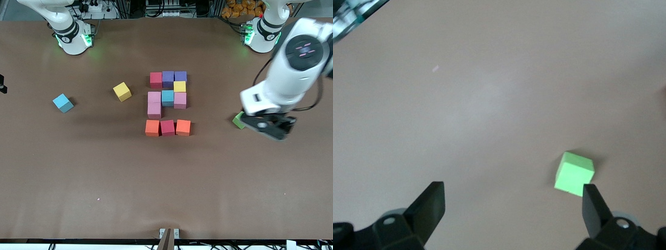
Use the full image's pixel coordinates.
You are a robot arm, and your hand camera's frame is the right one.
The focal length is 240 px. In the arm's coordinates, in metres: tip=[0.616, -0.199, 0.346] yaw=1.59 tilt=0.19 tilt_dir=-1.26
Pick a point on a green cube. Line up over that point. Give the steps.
Green cube: pixel (574, 172)
Where the gripper would land: (553, 112)
Offset right in the picture ≈ 0.044 m
Offset up in the picture ≈ -0.108 m
Picture right, in the arm's axes = (cos(yaw), sin(yaw)) = (cos(1.59), sin(1.59)) = (-0.019, 1.000)
Picture up, in the arm's axes = (-sin(yaw), cos(yaw)) = (-1.000, -0.019)
Move = offset right · picture right + offset up · picture up = 0.044 · (-0.019, 1.000) + (-0.108) · (-1.000, -0.019) = (0.107, 0.046) m
New position = tip + move = (0.616, -0.199) + (0.107, 0.046) = (0.723, -0.153) m
Length of the move = √(0.107² + 0.046²) = 0.116 m
Already lined up (within 0.02 m)? 0.116 ≥ 0.02, so no
